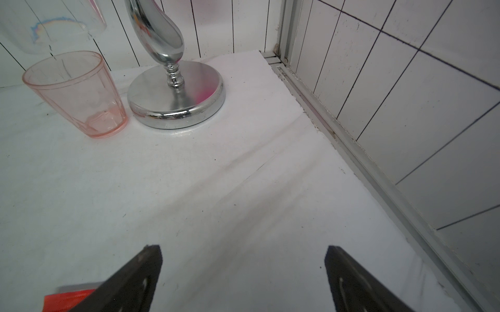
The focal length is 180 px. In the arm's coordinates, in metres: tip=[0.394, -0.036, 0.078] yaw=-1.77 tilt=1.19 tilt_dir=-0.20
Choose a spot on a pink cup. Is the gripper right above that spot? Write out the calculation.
Pink cup: at (86, 83)
Going straight down, the gripper lands at: (245, 279)
Error right in the picture: about -0.181 m
Error up in the picture: about 0.159 m
Picture right, in the arm's axes = (cos(yaw), sin(yaw)) = (cos(-1.77), sin(-1.77)) = (-0.198, -0.980)
Picture up, in the arm's axes = (-sin(yaw), cos(yaw)) = (0.980, -0.198)
Move = error right * picture right + error up * picture up = -0.181 * (-0.198, -0.980) + 0.159 * (0.980, -0.198) = (0.192, 0.146) m
New position = tip + move = (0.394, -0.036) + (0.192, 0.146) = (0.586, 0.110) m
Distance to move = sqrt(0.192^2 + 0.146^2) = 0.241 m
Lined up (within 0.02 m)? 0.241 >= 0.02, so no
